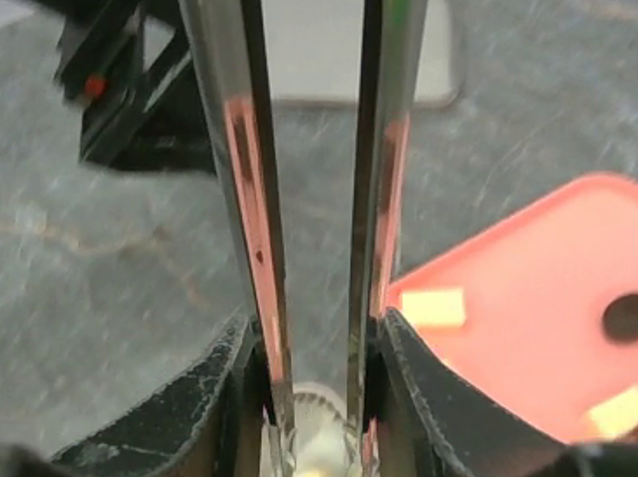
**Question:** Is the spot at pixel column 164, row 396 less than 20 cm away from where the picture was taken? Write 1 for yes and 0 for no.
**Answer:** 1

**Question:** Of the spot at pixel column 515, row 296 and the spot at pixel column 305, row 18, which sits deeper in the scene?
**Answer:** The spot at pixel column 305, row 18

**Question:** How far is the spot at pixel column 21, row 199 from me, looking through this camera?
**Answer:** Around 47.4 cm

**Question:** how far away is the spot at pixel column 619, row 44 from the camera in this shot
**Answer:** Around 53.9 cm

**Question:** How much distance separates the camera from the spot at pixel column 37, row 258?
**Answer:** Around 44.5 cm

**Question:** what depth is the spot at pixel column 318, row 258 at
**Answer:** Around 43.2 cm

